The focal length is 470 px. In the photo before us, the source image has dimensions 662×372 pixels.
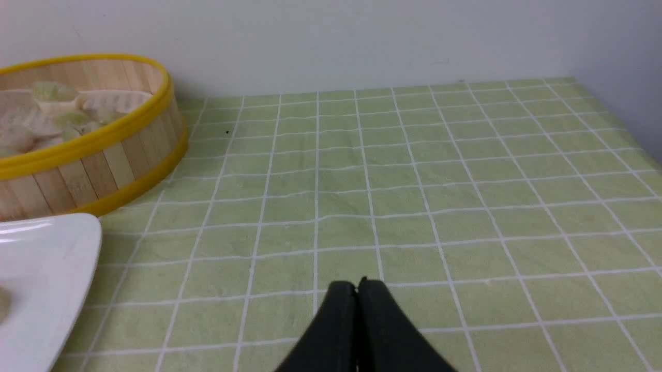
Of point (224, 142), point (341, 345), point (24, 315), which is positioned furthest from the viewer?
point (224, 142)

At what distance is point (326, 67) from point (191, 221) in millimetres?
281

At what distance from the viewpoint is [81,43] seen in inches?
22.25

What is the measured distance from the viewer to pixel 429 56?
22.62 inches

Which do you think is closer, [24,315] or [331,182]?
[24,315]

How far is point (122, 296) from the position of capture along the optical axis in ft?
1.085

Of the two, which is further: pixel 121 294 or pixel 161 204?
pixel 161 204

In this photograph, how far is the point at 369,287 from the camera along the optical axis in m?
0.110

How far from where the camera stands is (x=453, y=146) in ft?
1.540

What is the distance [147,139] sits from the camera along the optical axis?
42.7cm

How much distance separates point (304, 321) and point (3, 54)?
537 mm

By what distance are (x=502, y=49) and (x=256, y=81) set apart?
30.4 cm

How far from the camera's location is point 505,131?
0.487 metres

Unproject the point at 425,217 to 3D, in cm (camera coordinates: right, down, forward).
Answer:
(6.9, 1.9, 37.9)

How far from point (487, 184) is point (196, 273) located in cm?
25.3

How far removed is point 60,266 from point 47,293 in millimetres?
25

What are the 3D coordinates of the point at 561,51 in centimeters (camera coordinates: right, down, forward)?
(26.7, -17.4, 57.1)

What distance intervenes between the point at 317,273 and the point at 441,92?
33.3 centimetres

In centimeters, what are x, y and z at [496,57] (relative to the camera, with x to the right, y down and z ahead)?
(19.0, -16.8, 57.6)

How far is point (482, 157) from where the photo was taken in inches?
17.67

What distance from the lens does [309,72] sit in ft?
1.923

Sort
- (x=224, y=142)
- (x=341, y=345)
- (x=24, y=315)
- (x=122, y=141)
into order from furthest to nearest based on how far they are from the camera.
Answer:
1. (x=224, y=142)
2. (x=122, y=141)
3. (x=24, y=315)
4. (x=341, y=345)
